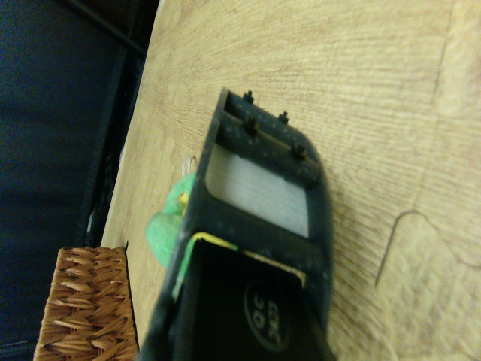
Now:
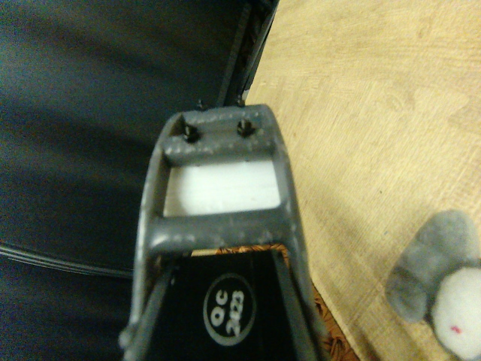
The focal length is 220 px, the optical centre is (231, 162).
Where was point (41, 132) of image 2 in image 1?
out of view
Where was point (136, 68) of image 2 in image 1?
[12, 113]
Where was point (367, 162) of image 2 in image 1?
[149, 187]
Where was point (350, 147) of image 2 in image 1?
[147, 177]
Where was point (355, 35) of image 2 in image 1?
[158, 100]
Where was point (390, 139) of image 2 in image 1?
[155, 171]
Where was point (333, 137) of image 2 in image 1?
[144, 171]
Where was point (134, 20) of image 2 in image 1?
[12, 73]
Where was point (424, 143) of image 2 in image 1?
[161, 172]
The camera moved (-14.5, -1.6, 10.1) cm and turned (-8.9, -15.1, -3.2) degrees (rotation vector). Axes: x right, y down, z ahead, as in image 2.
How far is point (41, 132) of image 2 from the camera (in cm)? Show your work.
Match in image 1: out of view, so can't triangulate
Depth ≈ 45.4 cm
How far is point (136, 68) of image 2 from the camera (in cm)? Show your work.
Match in image 1: (12, 113)
Lens distortion: too large to triangulate
Depth ≈ 45.4 cm
